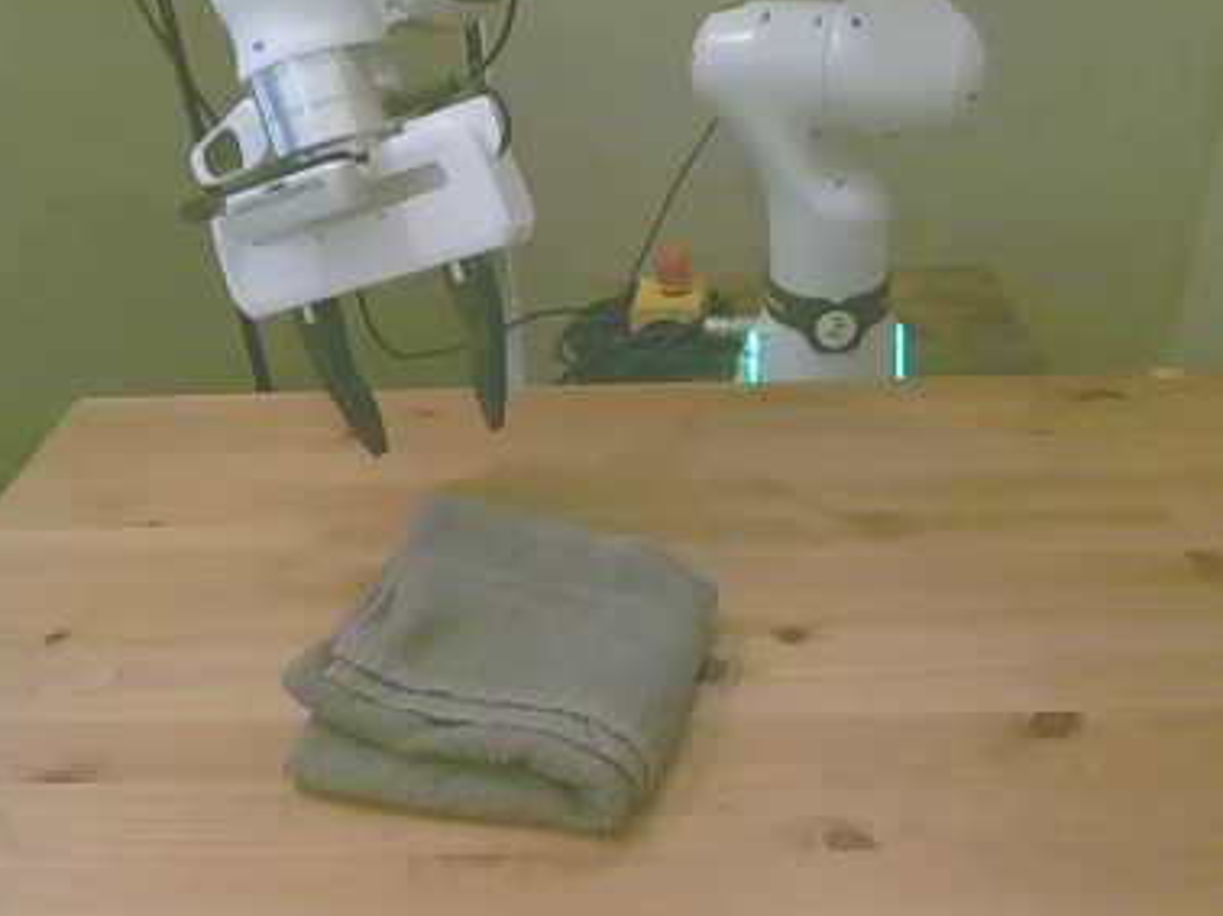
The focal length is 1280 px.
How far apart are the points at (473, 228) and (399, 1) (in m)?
0.141
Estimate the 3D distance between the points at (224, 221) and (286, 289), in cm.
5.3
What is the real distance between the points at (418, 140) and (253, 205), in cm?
12.1
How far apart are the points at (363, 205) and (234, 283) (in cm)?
10.8
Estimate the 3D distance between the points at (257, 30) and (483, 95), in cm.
12.5
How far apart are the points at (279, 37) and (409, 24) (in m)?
0.096
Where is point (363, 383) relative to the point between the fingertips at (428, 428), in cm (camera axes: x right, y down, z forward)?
-4.2, -2.8, 1.3
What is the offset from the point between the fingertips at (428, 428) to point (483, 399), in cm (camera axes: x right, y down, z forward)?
3.7, -1.6, -3.4
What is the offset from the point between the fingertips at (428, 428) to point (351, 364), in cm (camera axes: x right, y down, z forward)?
-4.8, -4.0, 0.5
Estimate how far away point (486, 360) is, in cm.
74.3
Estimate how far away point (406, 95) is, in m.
0.701
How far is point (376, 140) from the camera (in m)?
0.703
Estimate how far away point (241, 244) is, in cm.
75.9
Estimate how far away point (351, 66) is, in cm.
68.9
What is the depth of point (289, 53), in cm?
68.0
